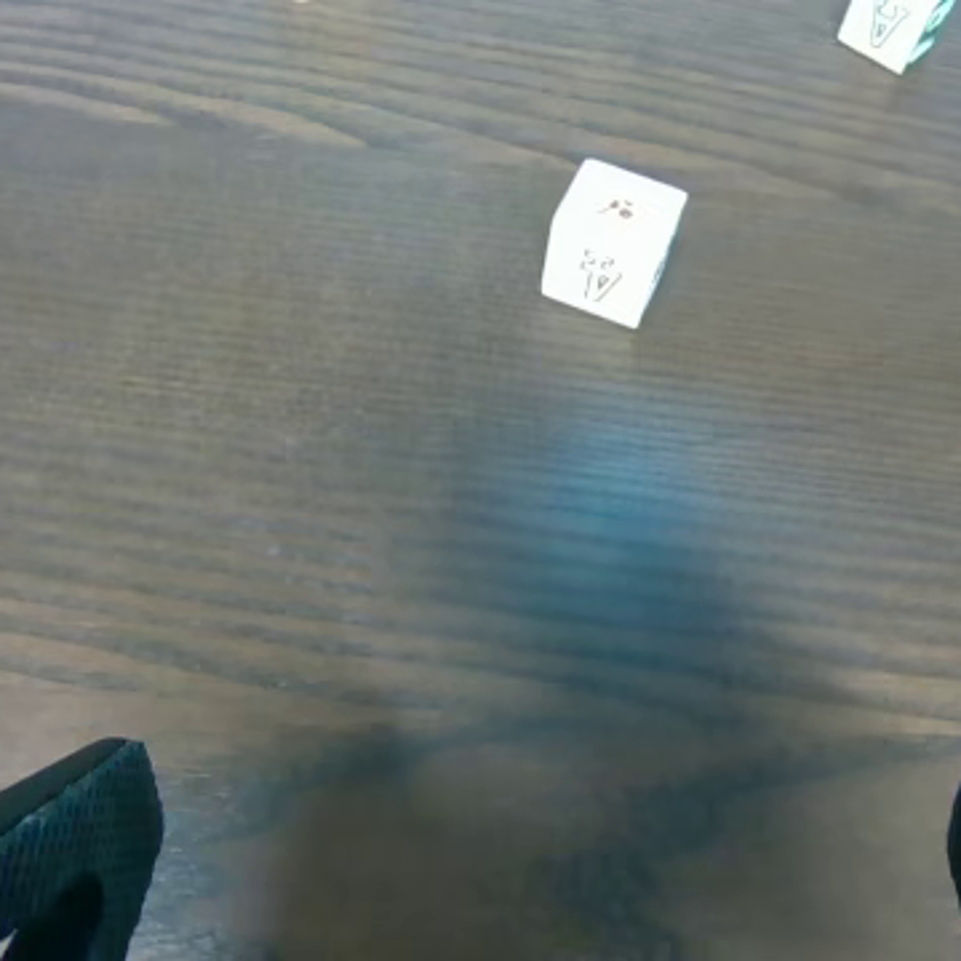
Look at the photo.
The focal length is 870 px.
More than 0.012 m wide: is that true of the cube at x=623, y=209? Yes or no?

yes

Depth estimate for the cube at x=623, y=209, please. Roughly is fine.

Maybe 23 cm.

